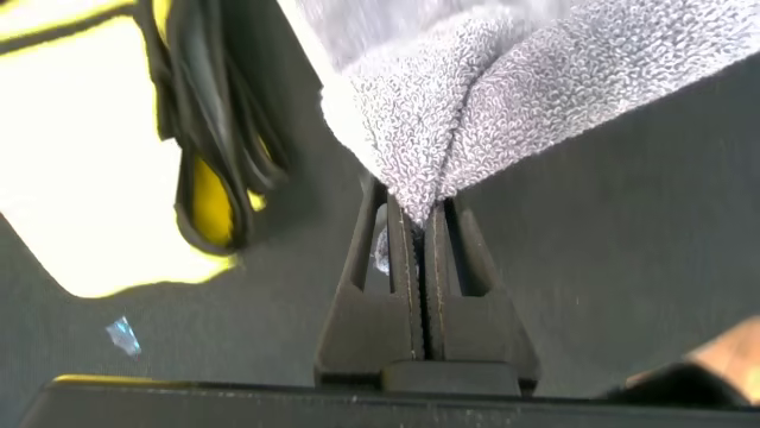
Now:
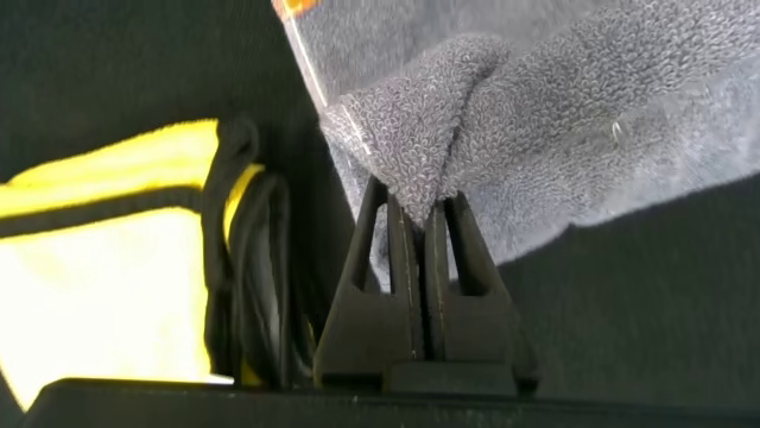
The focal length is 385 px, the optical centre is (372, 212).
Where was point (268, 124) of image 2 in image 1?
out of view
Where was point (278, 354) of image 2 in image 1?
[229, 150]
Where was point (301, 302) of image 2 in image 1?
[248, 115]
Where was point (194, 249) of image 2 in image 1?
[136, 53]
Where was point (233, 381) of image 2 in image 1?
[183, 153]
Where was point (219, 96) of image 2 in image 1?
out of view
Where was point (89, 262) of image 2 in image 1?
[49, 87]
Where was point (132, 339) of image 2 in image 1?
[101, 157]
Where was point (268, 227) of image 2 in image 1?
[201, 28]
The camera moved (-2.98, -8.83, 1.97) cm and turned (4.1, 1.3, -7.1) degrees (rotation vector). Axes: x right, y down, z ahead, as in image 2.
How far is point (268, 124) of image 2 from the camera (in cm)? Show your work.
Match in image 1: out of view, so can't triangulate
Estimated depth: about 18.9 cm
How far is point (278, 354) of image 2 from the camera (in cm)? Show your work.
Match in image 1: (229, 150)
Lens distortion: small
With the camera's turn undone = (229, 150) rotated by (-4.1, -1.3, 7.1) degrees = (228, 160)
Disparity in y = 160 - 354 = -194 px
Pixels from centre = 160 - 212 = -52 px
Depth = (focal length * move down - pixels from centre * move ahead) / disparity = (385 * (-8.83) - (-52) * 1.97) / (-194) = (-3399.55 - (-102.44)) / (-194) = -3297.11 / (-194) = 17.0 cm
